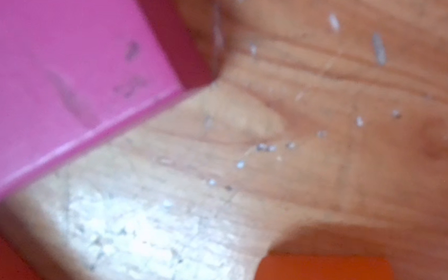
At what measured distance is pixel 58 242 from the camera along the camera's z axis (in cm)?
9.9

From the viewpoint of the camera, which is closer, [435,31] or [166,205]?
[435,31]

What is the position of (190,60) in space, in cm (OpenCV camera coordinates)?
(-0.5, -1.3, 7.1)

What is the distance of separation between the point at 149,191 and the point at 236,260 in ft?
0.080

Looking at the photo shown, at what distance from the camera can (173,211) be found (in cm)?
8.7

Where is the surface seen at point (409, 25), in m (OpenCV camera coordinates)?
(0.034, -0.020, 0.063)

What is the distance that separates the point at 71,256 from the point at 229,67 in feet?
0.198

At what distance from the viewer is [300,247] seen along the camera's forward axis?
0.261 ft

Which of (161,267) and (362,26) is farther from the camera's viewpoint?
(161,267)

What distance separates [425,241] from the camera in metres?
0.069

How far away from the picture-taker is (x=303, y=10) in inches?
2.71

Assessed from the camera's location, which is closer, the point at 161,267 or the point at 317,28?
the point at 317,28

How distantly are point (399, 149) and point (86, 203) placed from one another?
7.2cm

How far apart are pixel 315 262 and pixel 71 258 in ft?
0.200

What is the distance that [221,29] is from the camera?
75mm

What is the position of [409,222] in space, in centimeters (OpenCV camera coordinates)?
(4.1, 1.7, 7.0)

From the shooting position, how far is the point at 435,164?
6.6 centimetres

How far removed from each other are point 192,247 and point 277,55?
46mm

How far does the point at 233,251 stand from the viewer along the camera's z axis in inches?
3.34

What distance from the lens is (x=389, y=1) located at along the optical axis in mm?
63

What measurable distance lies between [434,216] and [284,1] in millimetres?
51
